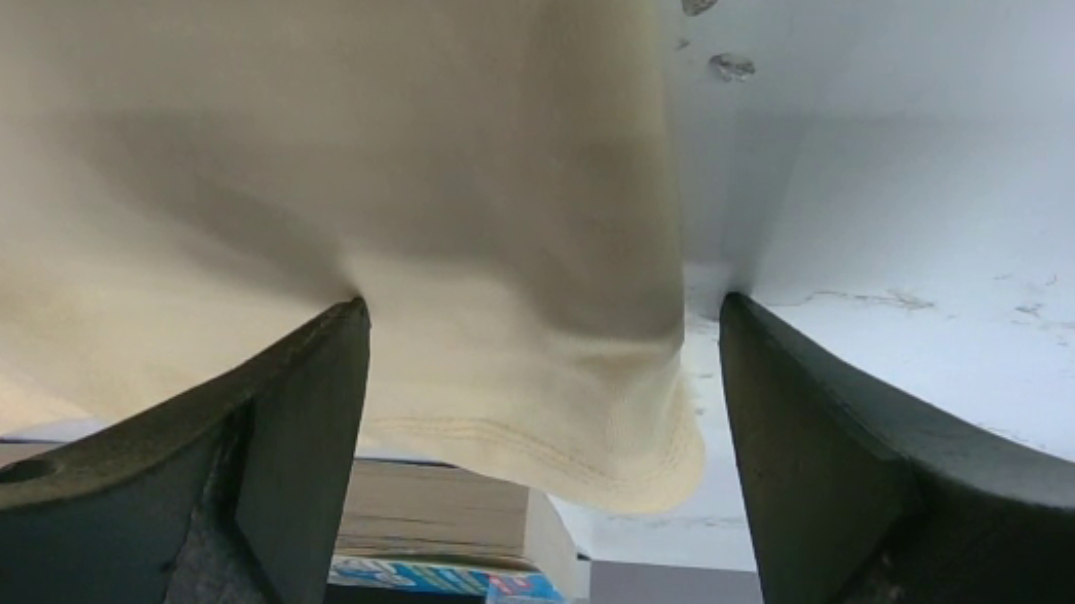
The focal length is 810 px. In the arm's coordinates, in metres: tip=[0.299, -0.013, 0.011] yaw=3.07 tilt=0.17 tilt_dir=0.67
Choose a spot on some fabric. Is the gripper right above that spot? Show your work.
Fabric: at (266, 11)
Going straight down, the gripper lands at: (541, 309)
Offset right in the picture: about -0.032 m
Offset up in the picture: about 0.068 m
Picture right, in the arm's axes = (cos(yaw), sin(yaw)) = (cos(3.07), sin(3.07)) = (-0.997, 0.072)
Picture up, in the arm's axes = (-sin(yaw), cos(yaw)) = (-0.072, -0.997)
Move = offset right * picture right + offset up * picture up = -0.032 * (-0.997, 0.072) + 0.068 * (-0.072, -0.997) = (0.027, -0.070) m
Goal = tip + move = (0.299, -0.013) + (0.027, -0.070) = (0.326, -0.083) m
Length of the move = sqrt(0.027^2 + (-0.070)^2) = 0.075 m
Lined up (within 0.02 m)? 0.075 >= 0.02, so no
